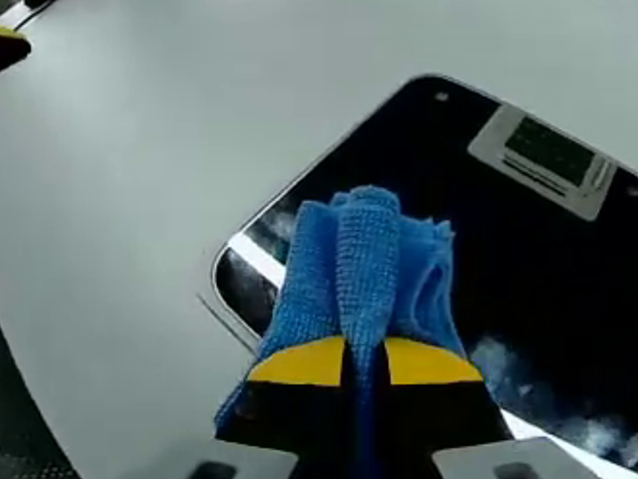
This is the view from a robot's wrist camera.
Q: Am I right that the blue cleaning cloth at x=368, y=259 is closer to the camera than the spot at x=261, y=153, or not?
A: yes
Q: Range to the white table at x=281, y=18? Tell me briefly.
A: About 26.0 cm.
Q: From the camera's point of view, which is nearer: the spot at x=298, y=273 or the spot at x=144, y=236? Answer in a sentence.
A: The spot at x=298, y=273 is closest.
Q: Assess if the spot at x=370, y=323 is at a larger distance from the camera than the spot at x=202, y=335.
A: no
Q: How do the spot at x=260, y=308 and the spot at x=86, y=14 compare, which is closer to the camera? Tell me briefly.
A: Should be the spot at x=260, y=308.
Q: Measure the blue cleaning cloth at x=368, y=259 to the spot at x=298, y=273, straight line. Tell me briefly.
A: About 2.6 cm apart.
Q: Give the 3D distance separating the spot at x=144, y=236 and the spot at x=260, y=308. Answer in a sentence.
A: My estimate is 6.9 cm.
